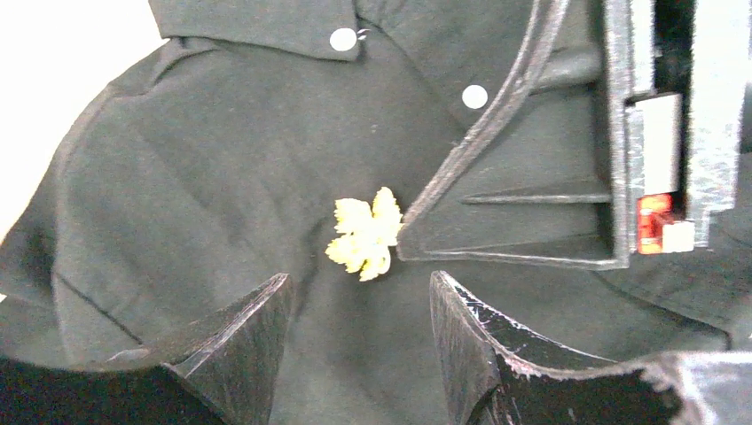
(1) To line up with the collar at x=455, y=35, should the gripper head left or head right?
Solution: right
(2) To head to the collar at x=455, y=35, should the tiny golden maple-leaf-shaped metal brooch at x=369, y=226 move down or up in the image?
Solution: up
